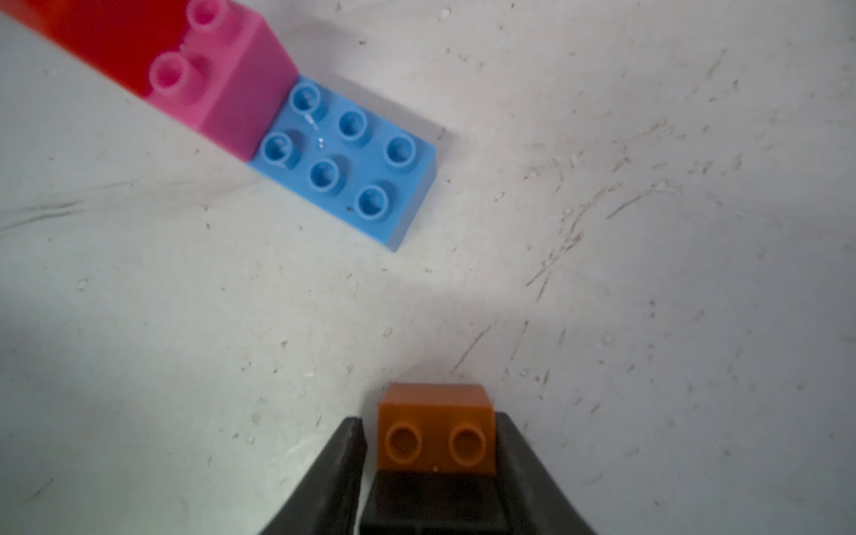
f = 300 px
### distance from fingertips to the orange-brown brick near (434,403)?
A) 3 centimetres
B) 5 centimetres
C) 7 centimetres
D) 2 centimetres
D) 2 centimetres

